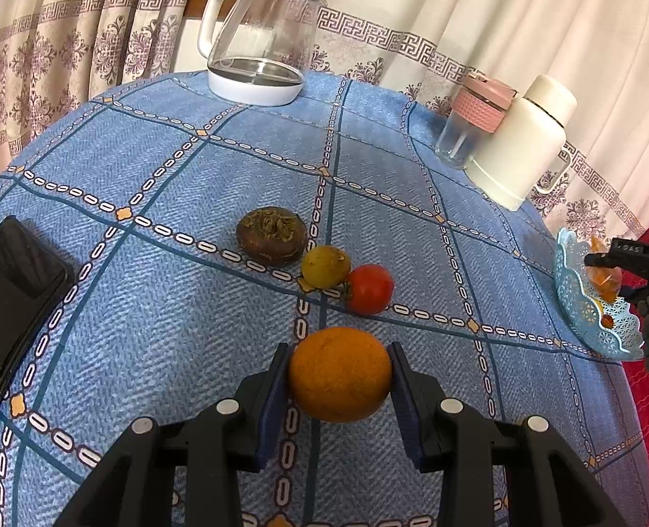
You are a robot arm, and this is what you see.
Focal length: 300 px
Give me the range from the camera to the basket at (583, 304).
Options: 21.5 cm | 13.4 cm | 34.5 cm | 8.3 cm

21.5 cm

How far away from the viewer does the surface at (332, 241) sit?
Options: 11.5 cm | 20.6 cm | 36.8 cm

20.6 cm

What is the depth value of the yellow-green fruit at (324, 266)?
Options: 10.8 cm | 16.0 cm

16.0 cm

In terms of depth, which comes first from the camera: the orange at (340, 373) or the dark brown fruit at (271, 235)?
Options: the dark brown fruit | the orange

the orange

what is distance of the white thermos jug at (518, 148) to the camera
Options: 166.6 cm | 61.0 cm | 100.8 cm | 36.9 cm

36.9 cm

